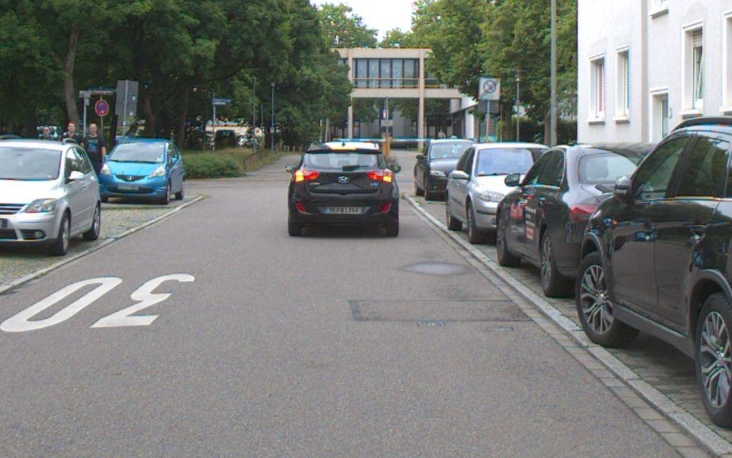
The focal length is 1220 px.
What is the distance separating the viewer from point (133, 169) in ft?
95.6

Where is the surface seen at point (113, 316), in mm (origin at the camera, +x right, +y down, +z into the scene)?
(-2261, 738, 11009)

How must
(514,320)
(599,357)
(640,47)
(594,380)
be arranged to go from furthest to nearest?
(640,47), (514,320), (599,357), (594,380)

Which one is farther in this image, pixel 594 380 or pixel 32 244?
pixel 32 244

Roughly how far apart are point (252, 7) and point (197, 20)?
2403 millimetres

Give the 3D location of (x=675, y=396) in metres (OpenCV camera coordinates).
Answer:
(1.86, 0.95, 7.44)

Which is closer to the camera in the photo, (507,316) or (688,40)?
(507,316)

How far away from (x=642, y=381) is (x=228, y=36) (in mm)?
45459

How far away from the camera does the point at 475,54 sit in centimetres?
7131

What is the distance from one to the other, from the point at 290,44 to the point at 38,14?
11740 mm

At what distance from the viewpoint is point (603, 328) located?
30.6 ft

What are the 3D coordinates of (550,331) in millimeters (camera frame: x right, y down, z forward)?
(1496, 783, 10010)

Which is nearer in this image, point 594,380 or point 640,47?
point 594,380

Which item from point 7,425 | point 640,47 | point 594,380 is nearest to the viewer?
point 7,425

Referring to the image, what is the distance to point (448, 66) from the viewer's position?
74342 millimetres

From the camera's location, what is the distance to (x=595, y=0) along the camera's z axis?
29.6 metres

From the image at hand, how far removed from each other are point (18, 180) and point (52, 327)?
7500 mm

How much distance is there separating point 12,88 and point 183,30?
9168 millimetres

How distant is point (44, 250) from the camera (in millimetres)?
17852

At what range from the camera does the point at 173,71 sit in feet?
183

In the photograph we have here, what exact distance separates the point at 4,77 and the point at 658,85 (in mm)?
34954

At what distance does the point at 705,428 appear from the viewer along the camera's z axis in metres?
6.64

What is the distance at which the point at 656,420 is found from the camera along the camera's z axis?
6.80 m
